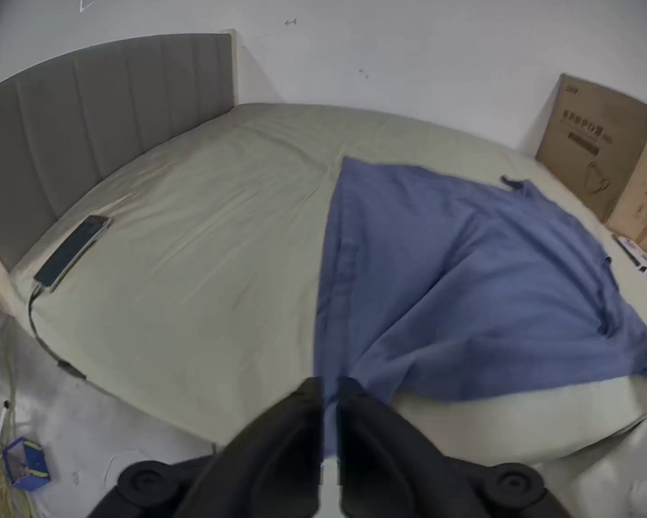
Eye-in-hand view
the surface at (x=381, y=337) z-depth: 21.0cm
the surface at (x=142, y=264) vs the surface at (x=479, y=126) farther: the surface at (x=479, y=126)
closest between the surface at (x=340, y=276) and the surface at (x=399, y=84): the surface at (x=340, y=276)
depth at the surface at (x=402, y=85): 91.7cm
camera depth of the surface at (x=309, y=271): 27.7cm
